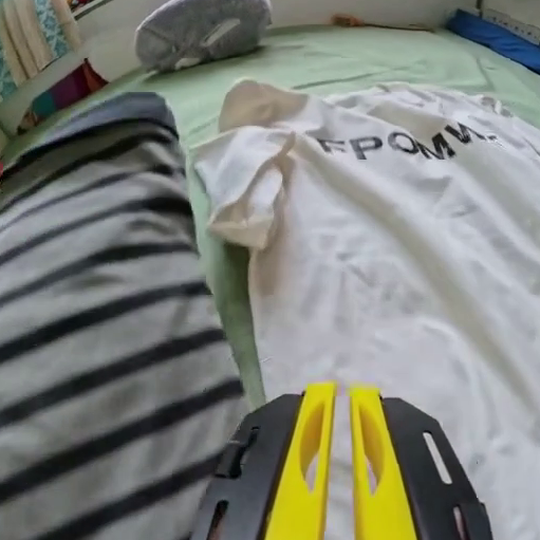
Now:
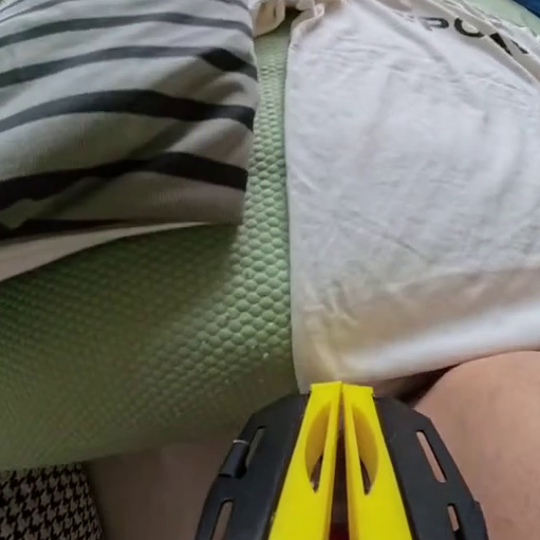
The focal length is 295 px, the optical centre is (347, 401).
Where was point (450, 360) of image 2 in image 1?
out of view
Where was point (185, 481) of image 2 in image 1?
out of view
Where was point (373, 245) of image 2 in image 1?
out of view
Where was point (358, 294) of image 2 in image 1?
out of view
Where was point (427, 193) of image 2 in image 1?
hidden
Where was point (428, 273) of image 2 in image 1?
out of view
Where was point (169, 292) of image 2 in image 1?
out of view
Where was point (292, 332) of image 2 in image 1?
out of view
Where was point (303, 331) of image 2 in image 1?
out of view
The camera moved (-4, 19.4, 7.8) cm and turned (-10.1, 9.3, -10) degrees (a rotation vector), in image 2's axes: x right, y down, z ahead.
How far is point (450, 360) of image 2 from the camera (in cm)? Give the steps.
In image 1: out of view, so can't triangulate
Depth ≈ 20.2 cm
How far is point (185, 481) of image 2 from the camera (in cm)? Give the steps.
In image 1: out of view, so can't triangulate
Depth ≈ 59.7 cm
